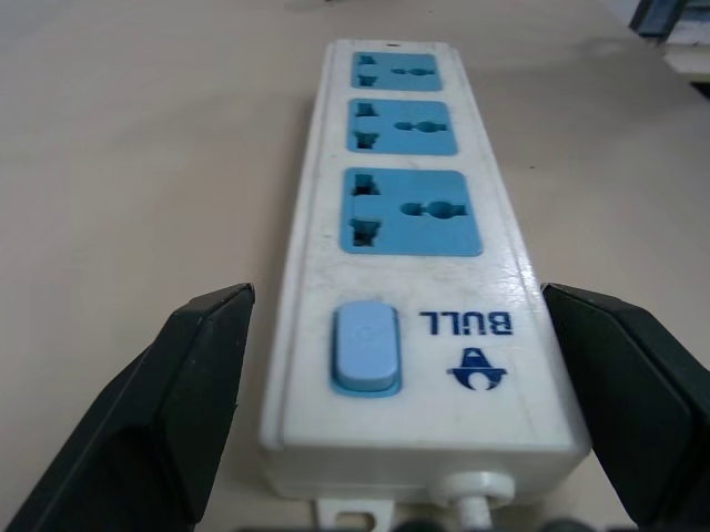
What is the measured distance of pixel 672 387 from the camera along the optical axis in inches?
2.40

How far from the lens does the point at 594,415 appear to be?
0.252 ft

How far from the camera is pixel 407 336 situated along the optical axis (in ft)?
0.277

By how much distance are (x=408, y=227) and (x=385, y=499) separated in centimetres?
5.9

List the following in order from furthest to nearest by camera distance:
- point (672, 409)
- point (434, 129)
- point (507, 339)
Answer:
point (434, 129), point (507, 339), point (672, 409)

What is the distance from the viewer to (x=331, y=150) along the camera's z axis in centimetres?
13.0

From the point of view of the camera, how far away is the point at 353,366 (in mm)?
76

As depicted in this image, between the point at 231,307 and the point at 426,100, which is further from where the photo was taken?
the point at 426,100

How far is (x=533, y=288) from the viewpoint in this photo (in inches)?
3.62

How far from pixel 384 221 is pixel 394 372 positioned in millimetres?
42

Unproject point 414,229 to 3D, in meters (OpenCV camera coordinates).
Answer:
(0.014, -0.009, 0.104)

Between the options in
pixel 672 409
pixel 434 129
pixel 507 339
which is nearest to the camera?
pixel 672 409

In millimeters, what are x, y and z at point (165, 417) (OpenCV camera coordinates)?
(-27, 21, 61)

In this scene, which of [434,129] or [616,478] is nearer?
[616,478]

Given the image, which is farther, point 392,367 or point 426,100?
point 426,100

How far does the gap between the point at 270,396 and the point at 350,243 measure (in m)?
0.041

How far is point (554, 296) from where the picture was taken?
9.5 centimetres

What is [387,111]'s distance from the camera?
0.147 meters

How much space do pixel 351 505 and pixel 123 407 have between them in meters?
0.050

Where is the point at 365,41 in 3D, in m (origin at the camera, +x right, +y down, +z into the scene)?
(0.004, -0.097, 0.186)

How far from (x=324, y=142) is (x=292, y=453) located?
9.3cm

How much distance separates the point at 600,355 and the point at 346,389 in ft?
0.147

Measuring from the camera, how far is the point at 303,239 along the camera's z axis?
0.102 m
